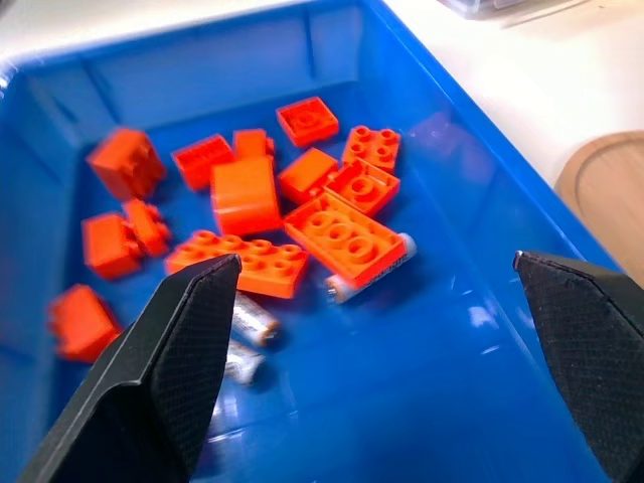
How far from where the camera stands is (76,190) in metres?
0.244

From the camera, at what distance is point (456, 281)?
0.622 ft

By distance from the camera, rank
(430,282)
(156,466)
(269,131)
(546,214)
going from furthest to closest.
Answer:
(269,131) > (430,282) > (546,214) > (156,466)

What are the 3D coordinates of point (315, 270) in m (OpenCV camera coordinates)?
(-0.001, 0.015, 0.200)

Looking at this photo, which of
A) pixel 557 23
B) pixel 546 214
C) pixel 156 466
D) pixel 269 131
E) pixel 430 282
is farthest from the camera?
pixel 557 23

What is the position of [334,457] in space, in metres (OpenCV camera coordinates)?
(0.007, 0.082, 0.149)

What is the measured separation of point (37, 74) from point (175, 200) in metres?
0.112

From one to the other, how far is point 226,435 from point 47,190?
173 millimetres

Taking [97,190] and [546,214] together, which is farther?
[97,190]

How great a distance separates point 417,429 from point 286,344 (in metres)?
0.064

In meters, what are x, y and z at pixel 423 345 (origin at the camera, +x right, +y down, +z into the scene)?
(0.046, 0.046, 0.173)

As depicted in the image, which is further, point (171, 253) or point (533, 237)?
point (171, 253)

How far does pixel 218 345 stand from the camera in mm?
83

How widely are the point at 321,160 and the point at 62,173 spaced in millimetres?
162

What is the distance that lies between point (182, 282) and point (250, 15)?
0.746ft

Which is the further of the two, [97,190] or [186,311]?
[97,190]

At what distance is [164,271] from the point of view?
0.668ft

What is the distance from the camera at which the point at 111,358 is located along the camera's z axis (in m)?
0.062

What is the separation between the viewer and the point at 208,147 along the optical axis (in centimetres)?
23.8

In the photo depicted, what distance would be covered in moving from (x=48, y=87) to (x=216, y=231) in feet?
0.465

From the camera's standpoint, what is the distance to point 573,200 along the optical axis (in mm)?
221

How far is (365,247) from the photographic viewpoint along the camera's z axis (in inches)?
7.23

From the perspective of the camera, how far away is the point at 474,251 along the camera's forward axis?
19.2 cm
